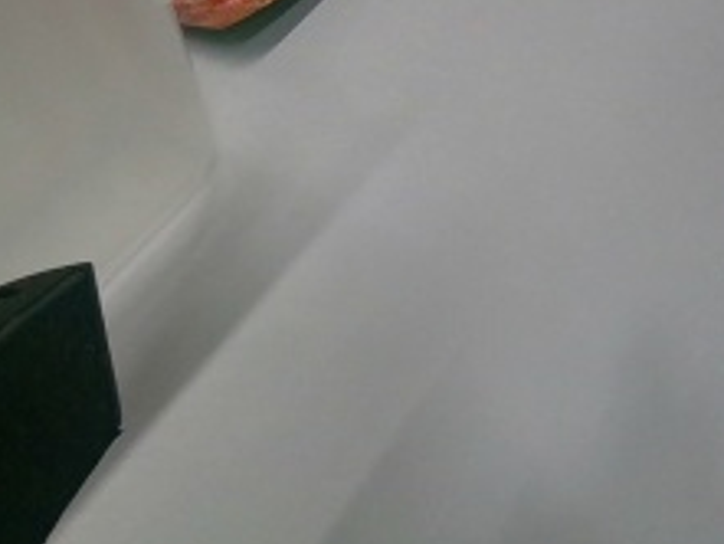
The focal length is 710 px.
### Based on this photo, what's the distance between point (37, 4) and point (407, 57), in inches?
About 4.5 in apart.

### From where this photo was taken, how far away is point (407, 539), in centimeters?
Looks like 13.1 cm.

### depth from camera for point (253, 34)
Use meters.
It's roughly 0.243 m from the lens.

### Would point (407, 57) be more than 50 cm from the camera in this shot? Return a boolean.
False

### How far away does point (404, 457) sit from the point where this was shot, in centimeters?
About 14.1 cm.

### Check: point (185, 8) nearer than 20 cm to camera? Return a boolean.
False

